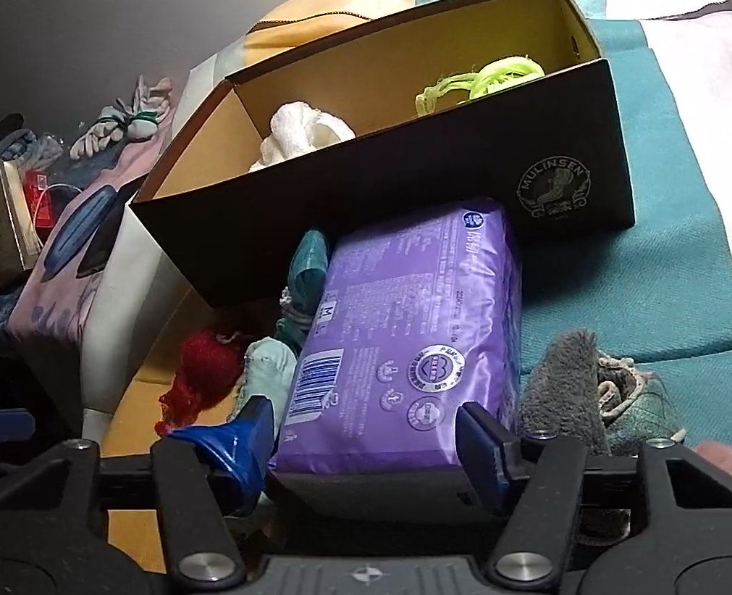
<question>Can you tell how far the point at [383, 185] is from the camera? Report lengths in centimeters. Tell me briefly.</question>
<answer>Roughly 28.9 cm.</answer>
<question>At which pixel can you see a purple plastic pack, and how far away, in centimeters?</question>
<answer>[407, 344], 22.7 cm</answer>
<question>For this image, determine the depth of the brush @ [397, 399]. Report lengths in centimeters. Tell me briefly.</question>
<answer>I don't see the brush anywhere in the frame.</answer>
